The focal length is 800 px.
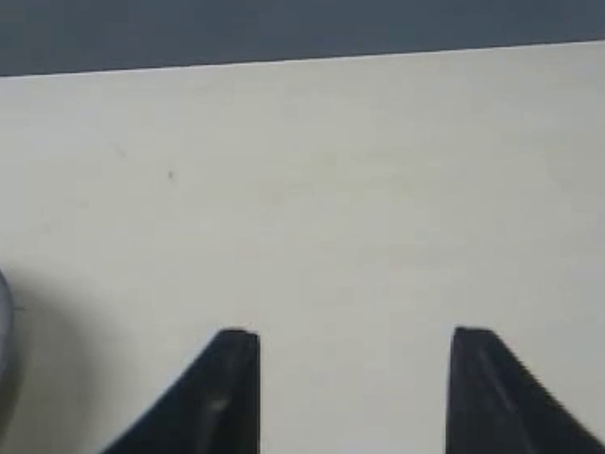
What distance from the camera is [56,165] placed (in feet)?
1.82

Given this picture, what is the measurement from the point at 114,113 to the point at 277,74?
13.5 cm

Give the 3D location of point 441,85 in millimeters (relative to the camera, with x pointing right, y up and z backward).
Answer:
(111, 113, -627)

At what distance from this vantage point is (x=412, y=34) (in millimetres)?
947

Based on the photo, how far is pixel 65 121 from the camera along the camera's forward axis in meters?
0.61

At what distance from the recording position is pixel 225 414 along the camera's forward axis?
93 millimetres

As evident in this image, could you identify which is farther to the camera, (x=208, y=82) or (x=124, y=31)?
(x=124, y=31)

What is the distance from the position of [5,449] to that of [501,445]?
1.042 feet

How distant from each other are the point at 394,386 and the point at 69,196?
259 millimetres

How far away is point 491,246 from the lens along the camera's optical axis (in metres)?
0.45

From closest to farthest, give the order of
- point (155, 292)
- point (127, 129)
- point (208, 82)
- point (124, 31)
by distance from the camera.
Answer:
point (155, 292)
point (127, 129)
point (208, 82)
point (124, 31)

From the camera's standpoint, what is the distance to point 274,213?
492 mm

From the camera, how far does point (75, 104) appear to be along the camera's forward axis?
63.0 centimetres

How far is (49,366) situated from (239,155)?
8.14 inches

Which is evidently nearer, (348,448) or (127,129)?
(348,448)

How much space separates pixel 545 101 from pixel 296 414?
346mm

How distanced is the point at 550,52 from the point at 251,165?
0.981ft

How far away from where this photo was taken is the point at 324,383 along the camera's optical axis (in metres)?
0.38

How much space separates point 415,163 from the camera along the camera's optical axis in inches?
20.95

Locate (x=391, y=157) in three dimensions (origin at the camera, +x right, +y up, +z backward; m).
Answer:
(0.060, 0.047, -0.540)

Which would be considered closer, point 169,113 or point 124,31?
point 169,113

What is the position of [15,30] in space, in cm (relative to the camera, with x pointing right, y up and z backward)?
(-30.4, 21.0, -87.1)

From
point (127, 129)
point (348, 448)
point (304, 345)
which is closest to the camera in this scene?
point (348, 448)
